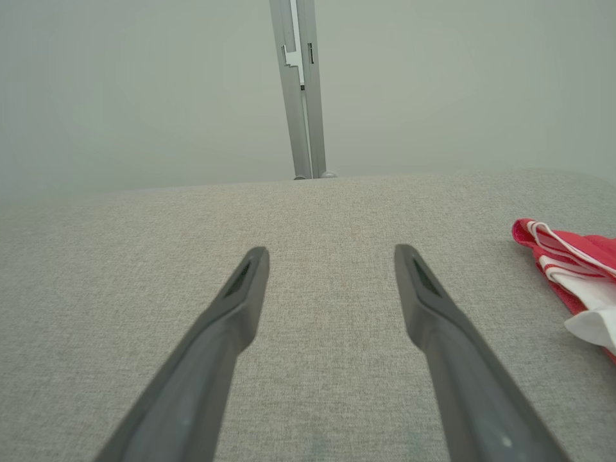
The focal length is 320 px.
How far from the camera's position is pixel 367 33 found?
1.886 ft

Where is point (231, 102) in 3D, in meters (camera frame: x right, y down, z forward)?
(-0.160, -0.269, 0.662)

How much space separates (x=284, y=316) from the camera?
22.7 cm

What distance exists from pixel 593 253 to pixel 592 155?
62.5 cm

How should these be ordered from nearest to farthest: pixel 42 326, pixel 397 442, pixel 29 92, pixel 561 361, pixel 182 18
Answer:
pixel 397 442
pixel 561 361
pixel 42 326
pixel 182 18
pixel 29 92

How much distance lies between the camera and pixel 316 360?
0.647 ft

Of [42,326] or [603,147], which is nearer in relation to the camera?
[42,326]

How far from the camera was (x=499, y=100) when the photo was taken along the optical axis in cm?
61.2

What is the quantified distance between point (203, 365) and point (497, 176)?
0.433 metres

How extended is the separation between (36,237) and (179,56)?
440 mm

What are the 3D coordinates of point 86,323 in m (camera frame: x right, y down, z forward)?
(-0.166, 0.069, 0.240)

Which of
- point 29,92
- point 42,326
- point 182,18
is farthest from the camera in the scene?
point 29,92

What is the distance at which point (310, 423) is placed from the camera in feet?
0.558

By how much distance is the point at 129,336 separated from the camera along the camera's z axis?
0.226 metres

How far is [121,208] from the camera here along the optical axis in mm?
402

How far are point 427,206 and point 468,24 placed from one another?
0.441 metres

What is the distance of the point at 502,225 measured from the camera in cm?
29.3

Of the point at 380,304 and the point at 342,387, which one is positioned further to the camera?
the point at 380,304

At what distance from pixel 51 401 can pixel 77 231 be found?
218 mm

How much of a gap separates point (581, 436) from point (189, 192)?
1.462 feet

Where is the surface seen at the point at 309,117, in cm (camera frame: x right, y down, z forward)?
(0.4, -24.3, 67.4)

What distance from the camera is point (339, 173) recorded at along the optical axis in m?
0.743

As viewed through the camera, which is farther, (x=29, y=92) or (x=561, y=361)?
(x=29, y=92)
